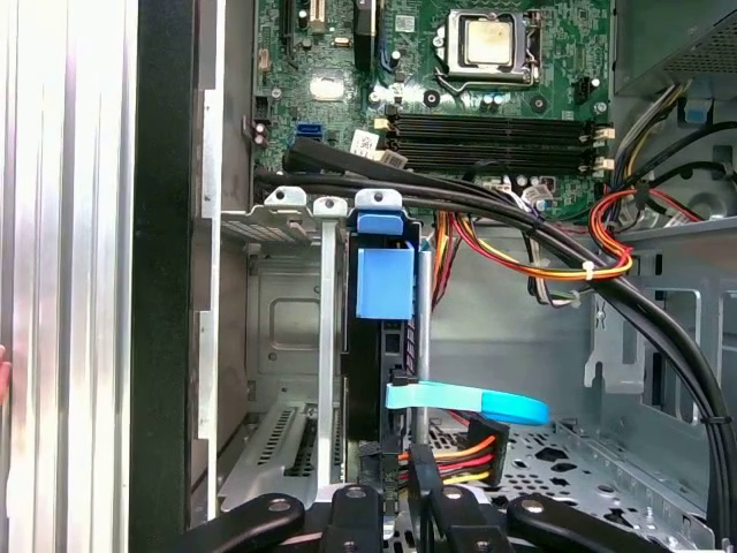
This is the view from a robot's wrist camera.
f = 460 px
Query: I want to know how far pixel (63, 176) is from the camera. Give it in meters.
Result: 0.317 meters
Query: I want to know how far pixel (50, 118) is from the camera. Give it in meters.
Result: 0.317 meters
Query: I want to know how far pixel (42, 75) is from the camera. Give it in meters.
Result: 0.317 meters
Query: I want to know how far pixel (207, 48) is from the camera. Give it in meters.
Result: 0.156 meters
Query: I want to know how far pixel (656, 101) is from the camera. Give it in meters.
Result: 0.308 meters
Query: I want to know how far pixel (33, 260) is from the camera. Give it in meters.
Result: 0.316 meters
